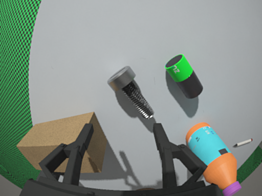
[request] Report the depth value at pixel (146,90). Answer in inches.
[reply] 7.7 in
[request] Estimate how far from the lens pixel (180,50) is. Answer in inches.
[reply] 6.7 in
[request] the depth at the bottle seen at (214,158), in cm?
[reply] 14.6 cm
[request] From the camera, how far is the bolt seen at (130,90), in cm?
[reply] 16.5 cm
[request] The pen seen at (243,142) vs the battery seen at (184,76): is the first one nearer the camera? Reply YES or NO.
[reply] NO
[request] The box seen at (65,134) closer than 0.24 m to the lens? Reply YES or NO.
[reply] YES
